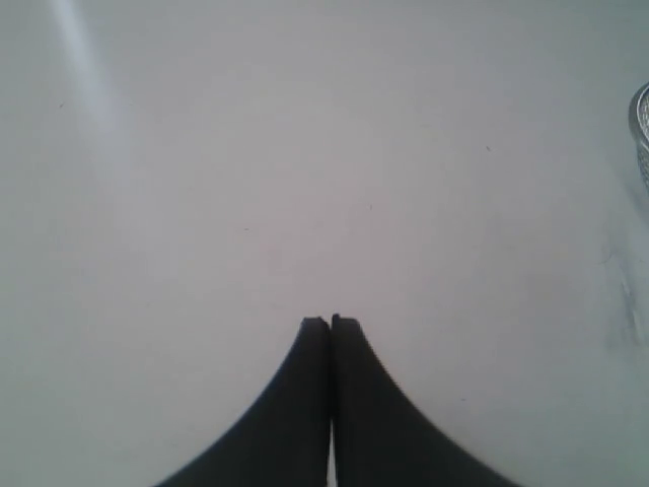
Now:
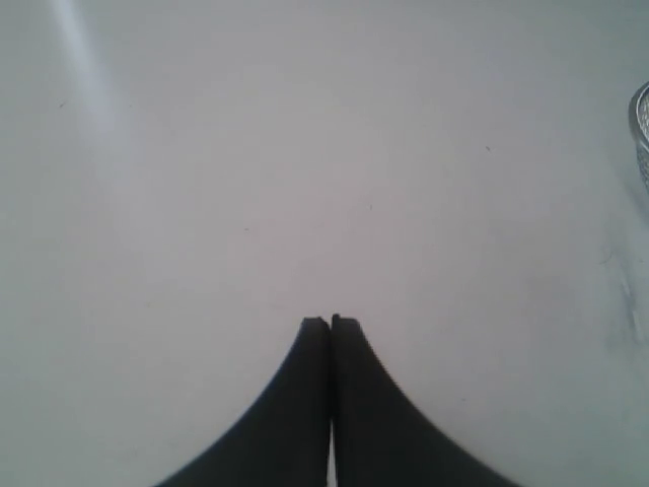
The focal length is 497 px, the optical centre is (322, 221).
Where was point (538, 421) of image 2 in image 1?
[538, 421]
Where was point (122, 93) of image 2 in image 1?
[122, 93]
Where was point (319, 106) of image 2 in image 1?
[319, 106]
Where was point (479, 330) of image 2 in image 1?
[478, 329]
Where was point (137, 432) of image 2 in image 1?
[136, 431]
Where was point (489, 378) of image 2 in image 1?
[489, 378]
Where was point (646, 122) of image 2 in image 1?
[647, 122]
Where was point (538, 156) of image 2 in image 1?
[538, 157]
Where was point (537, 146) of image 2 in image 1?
[537, 147]
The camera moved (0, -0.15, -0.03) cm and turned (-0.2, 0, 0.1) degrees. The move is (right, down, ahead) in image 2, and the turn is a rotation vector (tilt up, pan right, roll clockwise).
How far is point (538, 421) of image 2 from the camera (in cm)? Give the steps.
Same point in image 1: (538, 421)
Lens distortion: small
Corrected for the turn = (538, 421) rotated by (0.2, 0, -0.1) degrees = (538, 419)
Disparity in y = 419 − 421 = -2 px, too small to triangulate
Estimated depth ≈ 23.7 cm
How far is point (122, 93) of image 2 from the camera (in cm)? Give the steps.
Same point in image 1: (122, 93)
Lens distortion: small
Corrected for the turn = (122, 93) rotated by (0.2, 0, -0.1) degrees = (122, 91)
Disparity in y = 91 − 93 = -2 px, too small to triangulate
Estimated depth ≈ 44.8 cm
